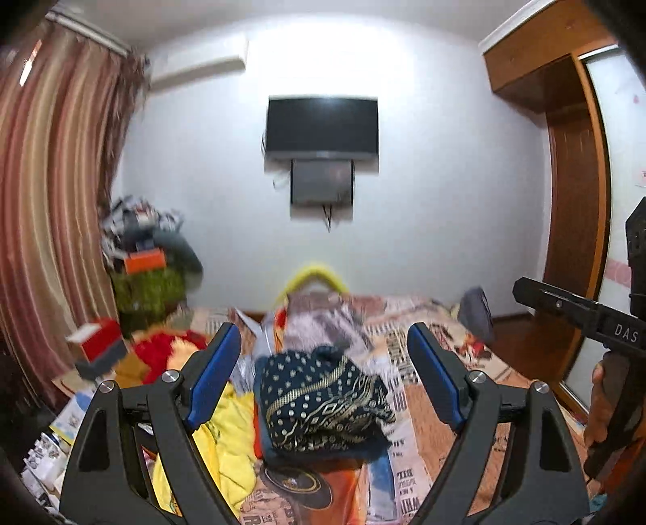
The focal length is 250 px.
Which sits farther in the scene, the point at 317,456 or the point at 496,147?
the point at 496,147

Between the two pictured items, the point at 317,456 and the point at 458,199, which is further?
the point at 458,199

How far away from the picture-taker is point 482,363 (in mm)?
644

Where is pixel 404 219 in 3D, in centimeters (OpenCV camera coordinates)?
(55.7, -28.1, 164.2)

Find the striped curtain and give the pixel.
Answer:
[53, 202]

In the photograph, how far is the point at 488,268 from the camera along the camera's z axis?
1.73 metres

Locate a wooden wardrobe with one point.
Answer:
[577,182]

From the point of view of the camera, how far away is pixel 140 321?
4.311ft

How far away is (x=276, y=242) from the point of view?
5.492ft

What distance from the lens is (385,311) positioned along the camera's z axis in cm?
94.5

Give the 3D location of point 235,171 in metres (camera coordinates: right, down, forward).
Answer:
(-0.610, -0.618, 1.560)

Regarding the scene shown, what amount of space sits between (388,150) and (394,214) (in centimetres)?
44.9

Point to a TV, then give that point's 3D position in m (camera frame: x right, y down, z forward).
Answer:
(323, 125), at (-0.002, -0.870, 1.437)

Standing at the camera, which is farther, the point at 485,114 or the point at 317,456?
the point at 485,114

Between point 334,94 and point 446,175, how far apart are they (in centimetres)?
98.2

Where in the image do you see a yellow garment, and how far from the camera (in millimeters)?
(226, 440), 364 millimeters

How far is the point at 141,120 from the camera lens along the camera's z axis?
1.43 m

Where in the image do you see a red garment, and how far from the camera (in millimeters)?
(162, 351), 555 millimeters

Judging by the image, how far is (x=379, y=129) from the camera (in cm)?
150.1

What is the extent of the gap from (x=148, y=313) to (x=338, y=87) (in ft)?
6.53

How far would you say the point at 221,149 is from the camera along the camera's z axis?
152.1cm

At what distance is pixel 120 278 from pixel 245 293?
92.8 centimetres
